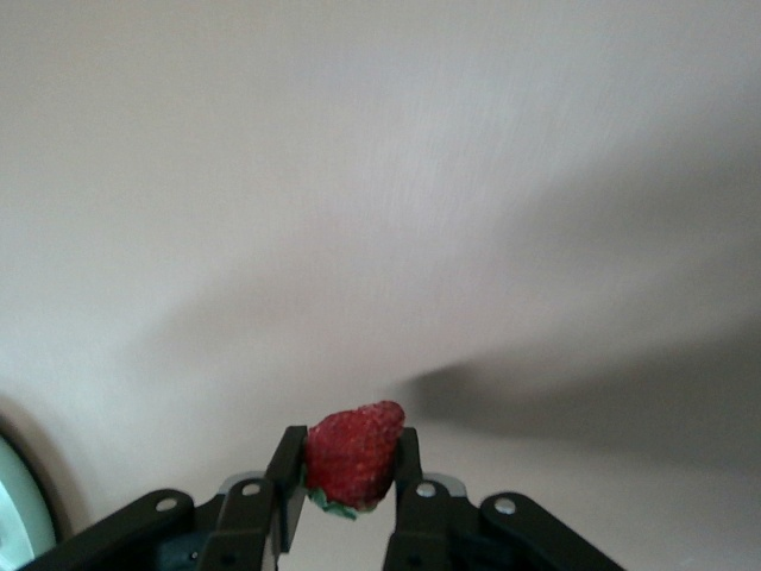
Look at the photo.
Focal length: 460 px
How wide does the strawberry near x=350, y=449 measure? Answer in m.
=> Around 0.028 meters across.
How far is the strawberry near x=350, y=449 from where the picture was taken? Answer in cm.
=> The strawberry near x=350, y=449 sits about 13.5 centimeters away.
